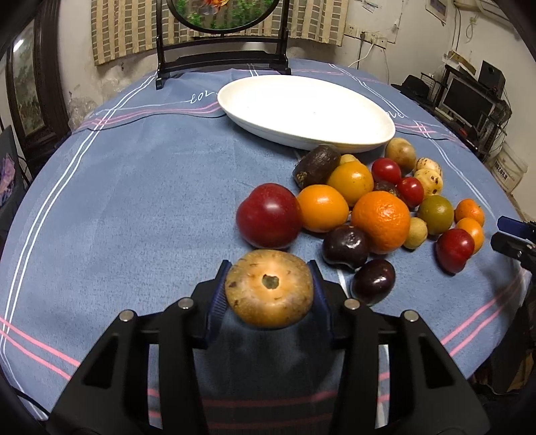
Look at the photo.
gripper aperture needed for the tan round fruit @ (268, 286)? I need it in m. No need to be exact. 0.04
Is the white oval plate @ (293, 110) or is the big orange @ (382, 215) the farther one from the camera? white oval plate
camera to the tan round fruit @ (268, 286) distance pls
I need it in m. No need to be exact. 0.09
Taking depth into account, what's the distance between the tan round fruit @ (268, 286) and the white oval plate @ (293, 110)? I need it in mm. 268
